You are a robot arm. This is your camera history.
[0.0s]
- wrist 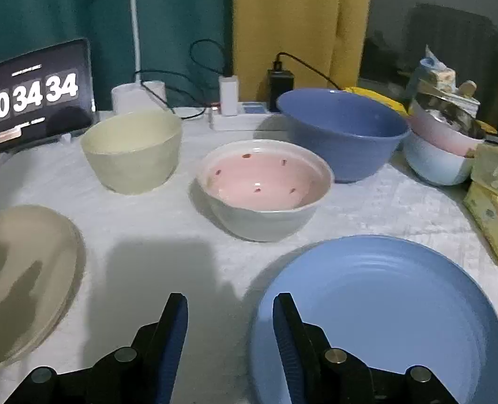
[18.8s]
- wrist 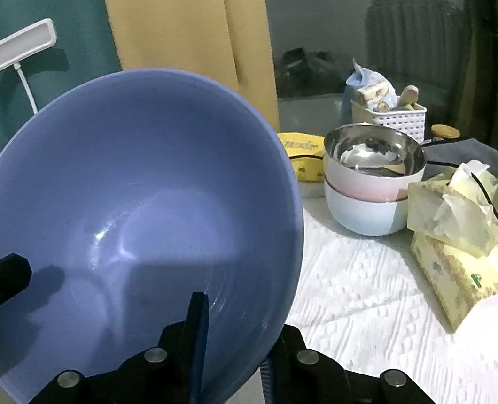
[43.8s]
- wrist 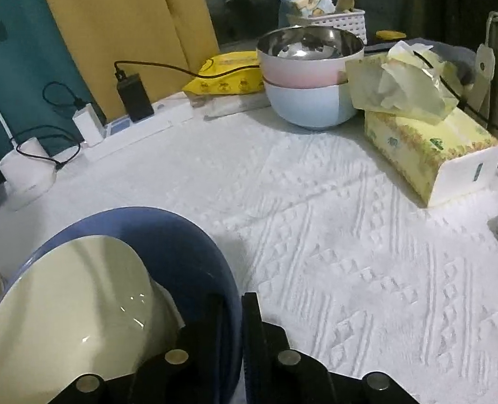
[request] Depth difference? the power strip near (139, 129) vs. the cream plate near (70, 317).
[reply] 269 mm
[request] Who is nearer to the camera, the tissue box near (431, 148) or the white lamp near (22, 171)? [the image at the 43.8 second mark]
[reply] the tissue box
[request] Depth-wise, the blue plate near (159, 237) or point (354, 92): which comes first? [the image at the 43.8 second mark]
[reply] the blue plate near (159, 237)
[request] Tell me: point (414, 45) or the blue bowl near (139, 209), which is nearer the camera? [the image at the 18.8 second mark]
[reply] the blue bowl near (139, 209)
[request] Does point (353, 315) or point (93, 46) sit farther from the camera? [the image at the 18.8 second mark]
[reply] point (93, 46)
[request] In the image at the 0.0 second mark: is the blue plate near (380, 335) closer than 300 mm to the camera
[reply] yep
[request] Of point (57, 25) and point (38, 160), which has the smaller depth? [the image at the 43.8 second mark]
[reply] point (57, 25)
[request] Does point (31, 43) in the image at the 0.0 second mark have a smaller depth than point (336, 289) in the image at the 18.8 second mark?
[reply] nope
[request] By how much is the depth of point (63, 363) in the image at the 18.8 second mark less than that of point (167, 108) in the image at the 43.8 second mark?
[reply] 305 mm
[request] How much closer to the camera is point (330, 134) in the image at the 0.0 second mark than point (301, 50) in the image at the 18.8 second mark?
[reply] 339 mm
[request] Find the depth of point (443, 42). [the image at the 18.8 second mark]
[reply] 759 mm
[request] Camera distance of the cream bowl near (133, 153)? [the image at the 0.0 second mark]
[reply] 256 mm
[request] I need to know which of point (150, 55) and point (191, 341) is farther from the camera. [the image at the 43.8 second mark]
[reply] point (150, 55)
